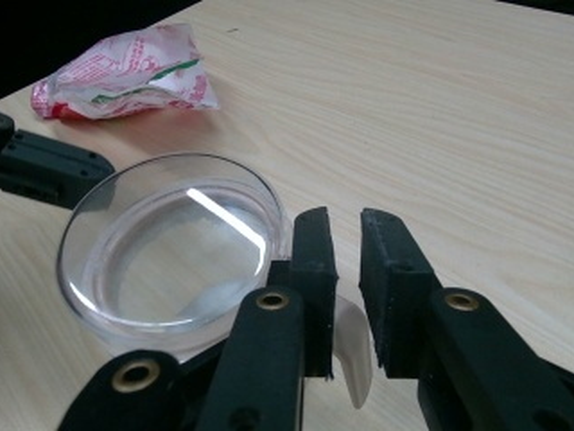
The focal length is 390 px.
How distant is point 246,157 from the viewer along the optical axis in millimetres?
317

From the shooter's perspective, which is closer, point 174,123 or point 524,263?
point 524,263

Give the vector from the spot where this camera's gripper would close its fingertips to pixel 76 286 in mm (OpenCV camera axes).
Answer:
(-79, 15, 10)

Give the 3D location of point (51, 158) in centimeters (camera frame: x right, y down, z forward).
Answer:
(-9.7, -2.3, 16.6)

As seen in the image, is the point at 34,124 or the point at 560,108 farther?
the point at 34,124

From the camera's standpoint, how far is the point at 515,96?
324mm

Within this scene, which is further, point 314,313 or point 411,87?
point 411,87

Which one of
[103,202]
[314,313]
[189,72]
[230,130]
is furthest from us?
[230,130]

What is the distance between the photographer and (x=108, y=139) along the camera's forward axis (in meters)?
0.358

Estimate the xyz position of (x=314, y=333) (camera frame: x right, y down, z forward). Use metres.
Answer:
(0.006, 0.023, 0.077)

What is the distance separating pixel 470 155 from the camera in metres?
0.285

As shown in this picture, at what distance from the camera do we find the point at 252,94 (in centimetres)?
37.6

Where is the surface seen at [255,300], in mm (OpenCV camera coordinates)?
(-5, 15, 70)

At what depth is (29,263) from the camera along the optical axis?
27.6 centimetres

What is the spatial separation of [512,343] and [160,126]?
352 mm

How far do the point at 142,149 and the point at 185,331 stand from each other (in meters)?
0.266

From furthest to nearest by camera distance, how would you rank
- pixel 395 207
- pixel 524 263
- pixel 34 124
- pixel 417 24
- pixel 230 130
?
pixel 417 24 > pixel 34 124 > pixel 230 130 > pixel 395 207 > pixel 524 263

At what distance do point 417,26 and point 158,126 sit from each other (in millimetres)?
301

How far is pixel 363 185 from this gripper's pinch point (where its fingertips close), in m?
0.175

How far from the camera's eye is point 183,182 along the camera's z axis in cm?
15.4

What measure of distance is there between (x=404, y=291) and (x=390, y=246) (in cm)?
1.2

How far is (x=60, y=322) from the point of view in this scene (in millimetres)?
242

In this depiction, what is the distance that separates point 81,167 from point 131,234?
0.046 metres

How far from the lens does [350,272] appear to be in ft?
0.771

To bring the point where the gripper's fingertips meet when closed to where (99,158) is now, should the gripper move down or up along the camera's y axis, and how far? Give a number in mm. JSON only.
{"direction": "up", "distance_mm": 31}

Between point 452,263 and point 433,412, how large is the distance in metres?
0.178

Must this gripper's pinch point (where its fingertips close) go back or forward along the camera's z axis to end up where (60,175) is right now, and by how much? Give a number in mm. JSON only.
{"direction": "forward", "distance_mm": 52}
